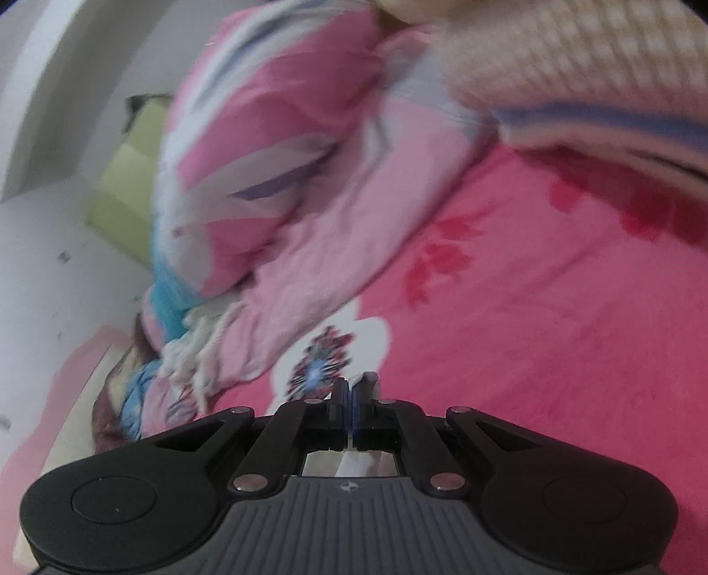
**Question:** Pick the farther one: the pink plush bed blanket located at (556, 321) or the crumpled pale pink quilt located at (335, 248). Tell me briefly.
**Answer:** The crumpled pale pink quilt is further.

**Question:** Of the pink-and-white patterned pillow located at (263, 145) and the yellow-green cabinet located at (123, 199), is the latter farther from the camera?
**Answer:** Yes.

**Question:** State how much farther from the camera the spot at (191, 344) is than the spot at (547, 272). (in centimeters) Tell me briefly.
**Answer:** Roughly 48.0 centimetres.

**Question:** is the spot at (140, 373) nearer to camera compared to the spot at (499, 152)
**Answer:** No.

